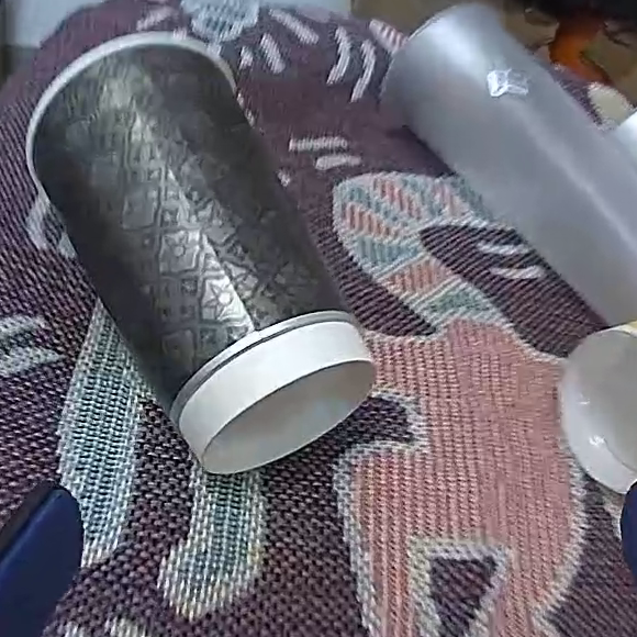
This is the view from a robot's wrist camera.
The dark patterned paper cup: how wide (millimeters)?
67
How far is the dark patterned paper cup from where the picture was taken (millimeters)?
189
